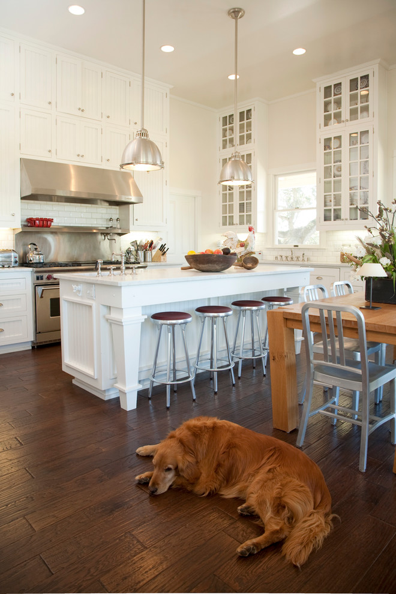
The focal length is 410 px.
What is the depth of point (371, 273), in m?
2.529
